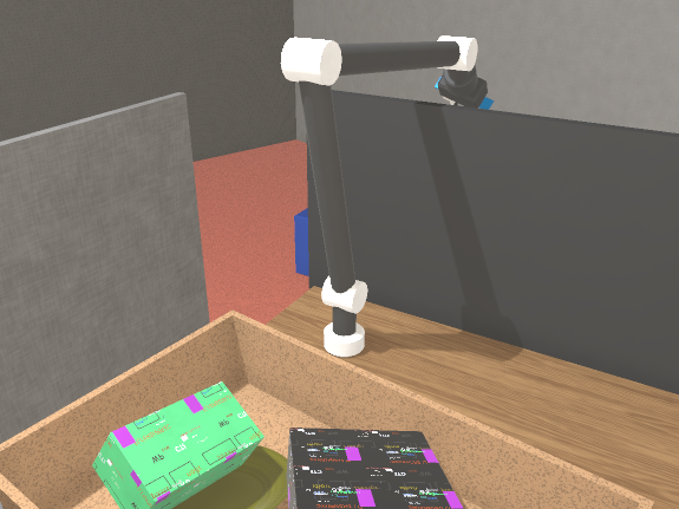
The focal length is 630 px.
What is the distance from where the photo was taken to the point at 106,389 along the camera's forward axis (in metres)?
0.789

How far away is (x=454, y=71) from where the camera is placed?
111.8 centimetres

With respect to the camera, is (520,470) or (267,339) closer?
(520,470)

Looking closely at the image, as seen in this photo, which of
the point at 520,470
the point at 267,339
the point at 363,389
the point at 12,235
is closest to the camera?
the point at 520,470

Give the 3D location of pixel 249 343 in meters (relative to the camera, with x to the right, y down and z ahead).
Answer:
(-0.135, 0.133, 0.947)

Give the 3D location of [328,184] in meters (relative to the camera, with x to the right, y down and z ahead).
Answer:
(-0.015, -0.097, 0.886)

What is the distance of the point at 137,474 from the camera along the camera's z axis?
0.646 metres

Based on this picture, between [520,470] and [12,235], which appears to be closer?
[520,470]

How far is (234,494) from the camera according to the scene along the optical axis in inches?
30.10

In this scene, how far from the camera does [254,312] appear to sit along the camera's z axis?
2579 mm

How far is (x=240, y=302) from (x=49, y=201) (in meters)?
1.623

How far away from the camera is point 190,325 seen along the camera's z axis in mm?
1458

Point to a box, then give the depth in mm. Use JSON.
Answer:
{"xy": [175, 452], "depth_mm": 686}

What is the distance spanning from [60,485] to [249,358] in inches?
12.26

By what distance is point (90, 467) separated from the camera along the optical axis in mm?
802

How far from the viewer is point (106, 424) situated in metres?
0.805

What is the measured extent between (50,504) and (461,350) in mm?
664

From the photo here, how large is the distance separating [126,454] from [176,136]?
2.548 feet
